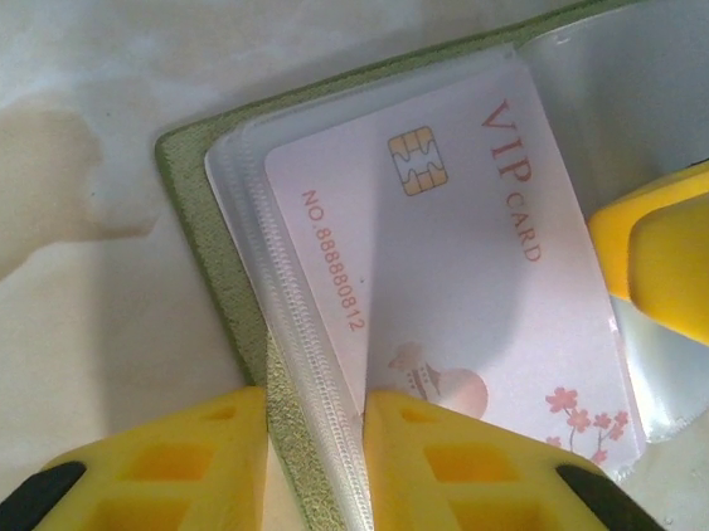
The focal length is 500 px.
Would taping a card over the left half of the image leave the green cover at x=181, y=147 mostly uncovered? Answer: No.
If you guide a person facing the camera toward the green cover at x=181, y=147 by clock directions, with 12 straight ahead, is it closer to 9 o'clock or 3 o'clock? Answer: 3 o'clock.
